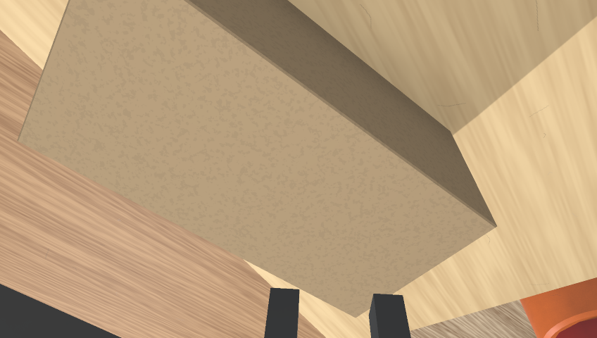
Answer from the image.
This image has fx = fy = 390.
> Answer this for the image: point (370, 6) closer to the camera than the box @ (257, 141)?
No.
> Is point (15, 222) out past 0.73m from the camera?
No.
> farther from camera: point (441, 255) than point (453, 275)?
No.
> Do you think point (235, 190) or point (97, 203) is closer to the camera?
Point (235, 190).
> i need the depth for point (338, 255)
0.20m.
